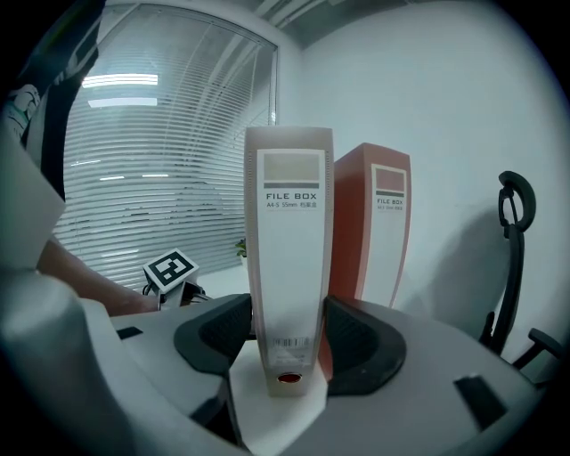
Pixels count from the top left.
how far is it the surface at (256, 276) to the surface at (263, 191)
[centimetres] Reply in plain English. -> Looks like 5.2 centimetres.
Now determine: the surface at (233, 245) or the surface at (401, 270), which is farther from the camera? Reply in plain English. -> My answer is the surface at (233, 245).
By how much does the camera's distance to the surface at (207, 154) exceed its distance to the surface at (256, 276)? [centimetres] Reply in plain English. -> 42.0 centimetres, approximately.
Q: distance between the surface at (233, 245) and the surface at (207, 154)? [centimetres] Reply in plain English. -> Somewhere around 44.1 centimetres.
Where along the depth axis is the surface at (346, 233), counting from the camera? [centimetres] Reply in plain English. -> It's about 12.4 centimetres away.
